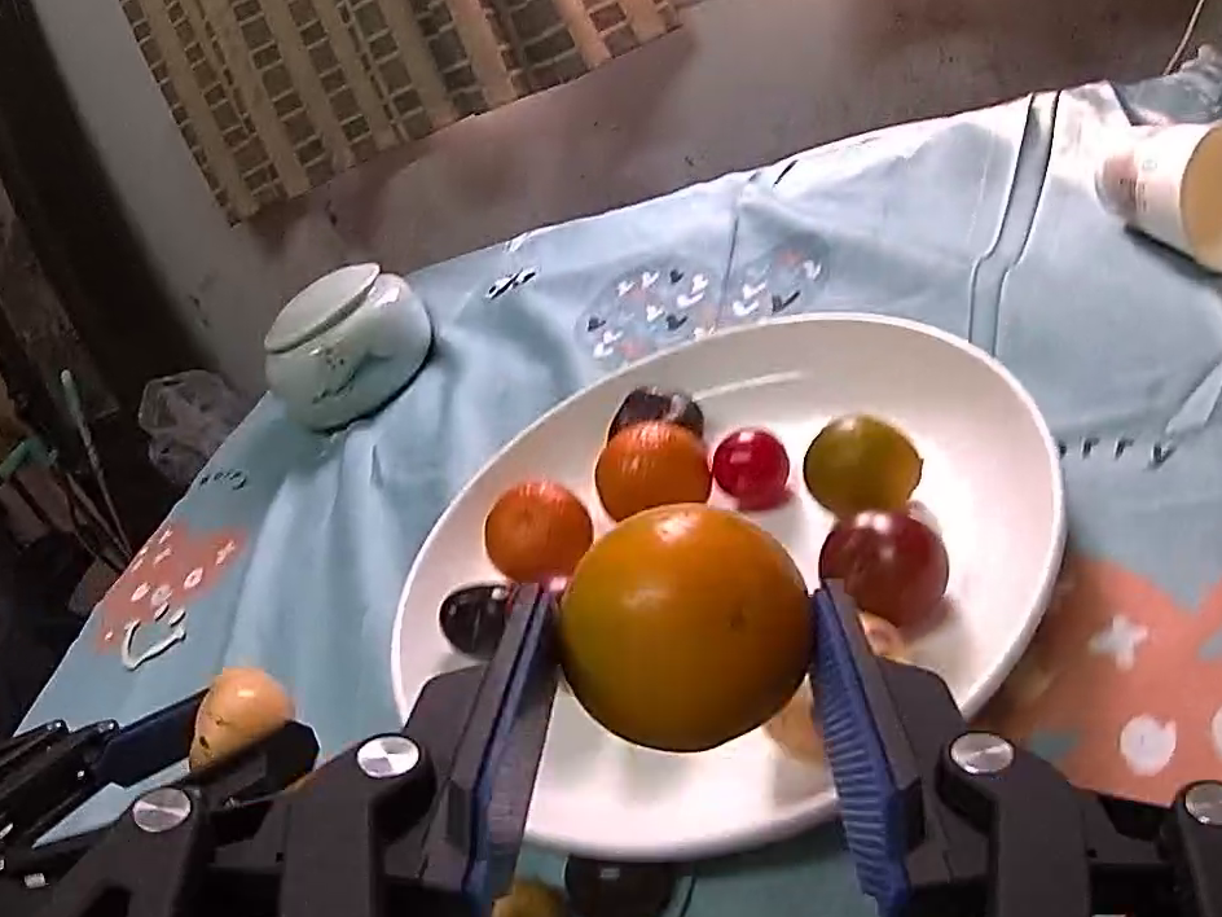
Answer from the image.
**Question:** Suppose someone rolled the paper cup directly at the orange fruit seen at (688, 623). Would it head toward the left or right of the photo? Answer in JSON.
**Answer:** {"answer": "left"}

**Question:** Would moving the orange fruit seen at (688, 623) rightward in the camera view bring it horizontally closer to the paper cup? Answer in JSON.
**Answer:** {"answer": "yes"}

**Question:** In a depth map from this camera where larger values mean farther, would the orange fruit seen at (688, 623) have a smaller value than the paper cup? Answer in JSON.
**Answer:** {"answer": "yes"}

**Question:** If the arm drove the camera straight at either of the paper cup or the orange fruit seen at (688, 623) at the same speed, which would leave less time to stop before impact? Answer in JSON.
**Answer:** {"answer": "the orange fruit"}

